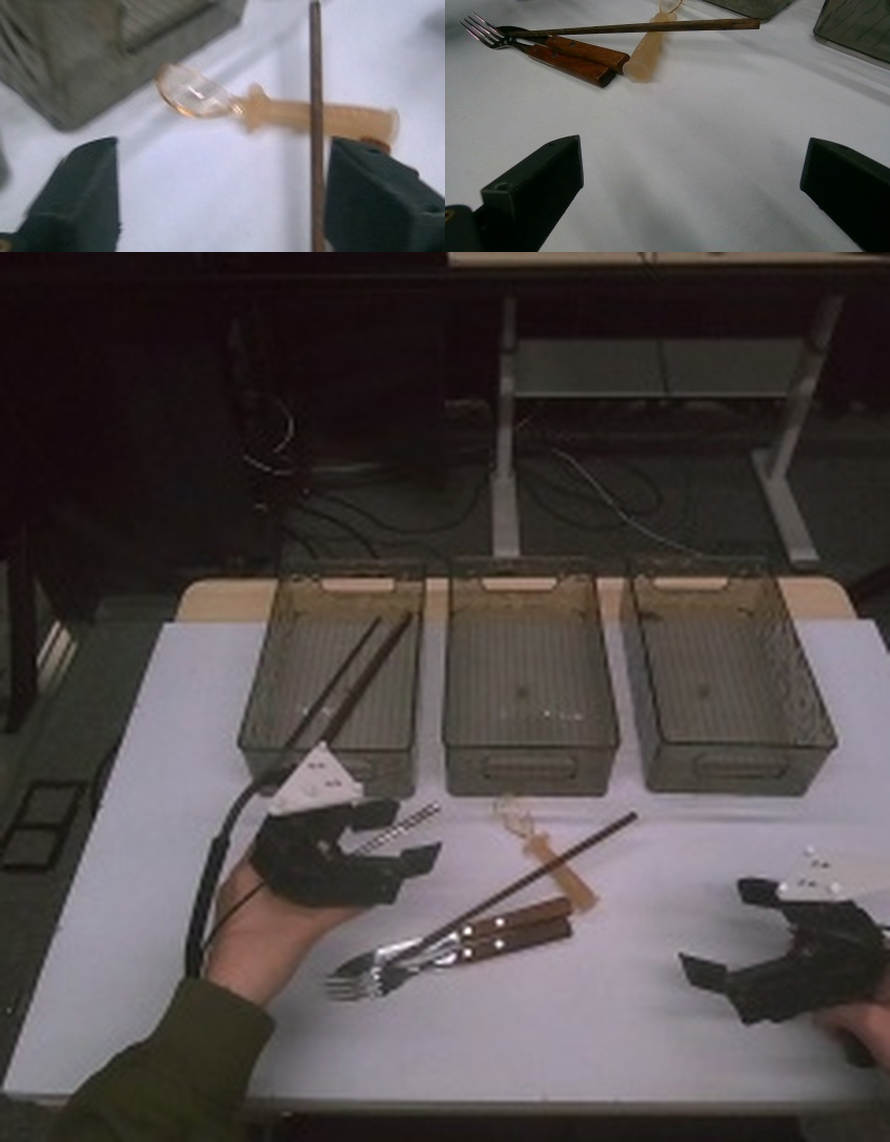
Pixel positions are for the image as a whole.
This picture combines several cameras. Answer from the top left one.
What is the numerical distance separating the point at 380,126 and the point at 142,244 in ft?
0.448

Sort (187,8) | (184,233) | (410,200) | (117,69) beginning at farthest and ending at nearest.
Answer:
(187,8) > (117,69) > (184,233) > (410,200)

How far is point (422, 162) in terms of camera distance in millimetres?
240

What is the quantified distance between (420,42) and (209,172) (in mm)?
201

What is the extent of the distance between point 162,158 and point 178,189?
19 mm

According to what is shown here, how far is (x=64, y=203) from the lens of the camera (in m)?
0.068

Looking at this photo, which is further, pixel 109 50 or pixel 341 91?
pixel 341 91

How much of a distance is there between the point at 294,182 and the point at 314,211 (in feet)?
0.059

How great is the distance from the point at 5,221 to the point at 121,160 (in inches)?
2.27

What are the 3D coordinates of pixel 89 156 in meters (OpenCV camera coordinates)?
(-0.028, 0.006, 0.086)

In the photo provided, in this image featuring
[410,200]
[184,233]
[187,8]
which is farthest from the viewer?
[187,8]

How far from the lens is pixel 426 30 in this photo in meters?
0.330

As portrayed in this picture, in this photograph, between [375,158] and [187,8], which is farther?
[187,8]

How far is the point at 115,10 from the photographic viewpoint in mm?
177

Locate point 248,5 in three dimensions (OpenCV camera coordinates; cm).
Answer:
(1.8, -8.6, 31.0)

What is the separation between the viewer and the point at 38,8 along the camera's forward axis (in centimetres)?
15.2

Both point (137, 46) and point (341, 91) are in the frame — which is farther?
point (341, 91)

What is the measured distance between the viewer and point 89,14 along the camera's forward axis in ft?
0.547

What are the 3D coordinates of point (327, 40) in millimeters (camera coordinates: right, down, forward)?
(70, -58, 299)

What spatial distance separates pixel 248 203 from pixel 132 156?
0.060 meters

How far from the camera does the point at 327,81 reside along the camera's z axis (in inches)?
10.65

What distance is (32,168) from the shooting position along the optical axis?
18.9cm

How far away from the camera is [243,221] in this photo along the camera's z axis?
19.3cm
